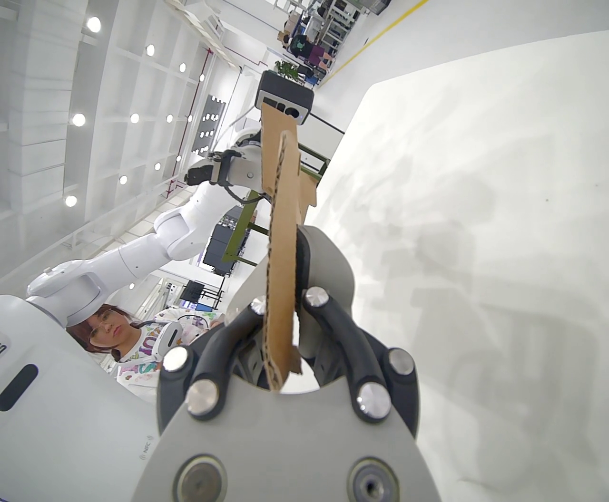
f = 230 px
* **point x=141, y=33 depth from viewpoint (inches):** 153.0
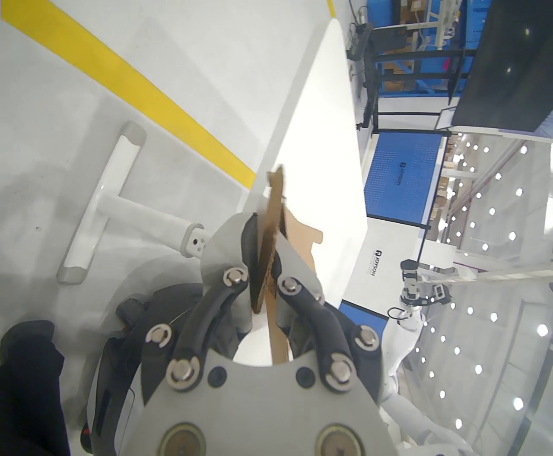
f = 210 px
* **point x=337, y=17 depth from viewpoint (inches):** 60.1
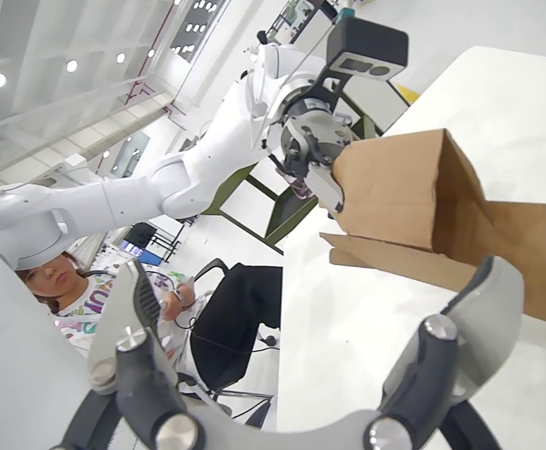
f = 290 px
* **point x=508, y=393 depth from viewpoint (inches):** 7.6
